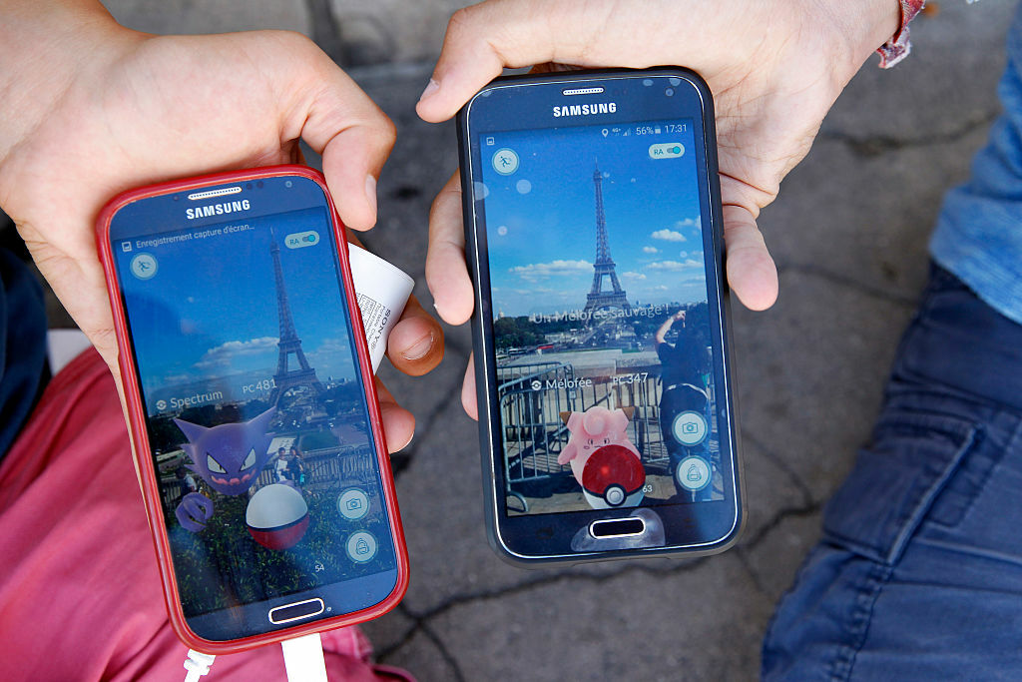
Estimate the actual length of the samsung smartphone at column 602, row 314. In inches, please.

About 5.7 in.

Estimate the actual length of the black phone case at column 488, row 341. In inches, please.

About 5.8 in.

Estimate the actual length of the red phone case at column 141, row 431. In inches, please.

About 5.4 in.

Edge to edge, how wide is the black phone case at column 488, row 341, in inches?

About 3.0 in.

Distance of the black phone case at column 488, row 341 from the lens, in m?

About 0.295 m.

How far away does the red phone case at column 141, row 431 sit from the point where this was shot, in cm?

About 28.9 cm.

